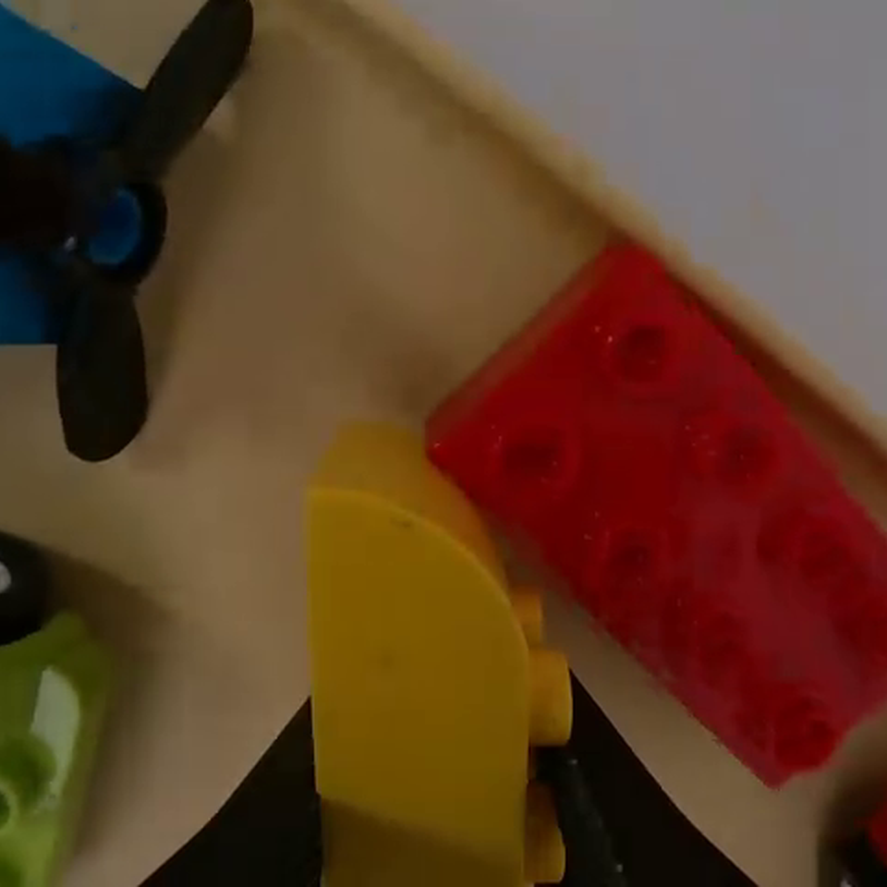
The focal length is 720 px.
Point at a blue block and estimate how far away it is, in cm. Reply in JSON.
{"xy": [2, 111], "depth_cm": 6.6}
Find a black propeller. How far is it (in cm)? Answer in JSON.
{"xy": [113, 243], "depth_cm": 8.2}
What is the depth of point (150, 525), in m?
0.10
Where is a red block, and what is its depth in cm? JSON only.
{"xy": [703, 520], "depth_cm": 9.1}
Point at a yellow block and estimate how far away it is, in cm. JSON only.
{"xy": [422, 686], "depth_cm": 6.7}
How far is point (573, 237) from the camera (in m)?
0.10
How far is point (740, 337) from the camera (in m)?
0.10
